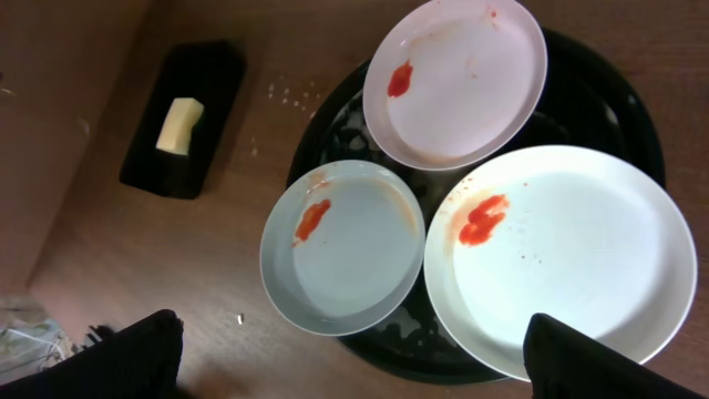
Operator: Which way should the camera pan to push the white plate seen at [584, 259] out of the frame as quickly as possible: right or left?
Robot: Left
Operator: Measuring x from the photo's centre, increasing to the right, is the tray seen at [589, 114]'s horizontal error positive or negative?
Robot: Positive
